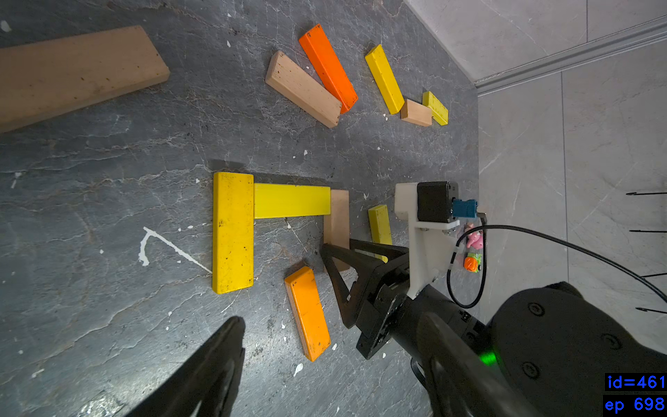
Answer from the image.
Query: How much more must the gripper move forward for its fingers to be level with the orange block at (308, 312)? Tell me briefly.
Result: Around 10.1 cm to go.
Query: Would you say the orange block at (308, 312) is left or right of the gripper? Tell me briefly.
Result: left
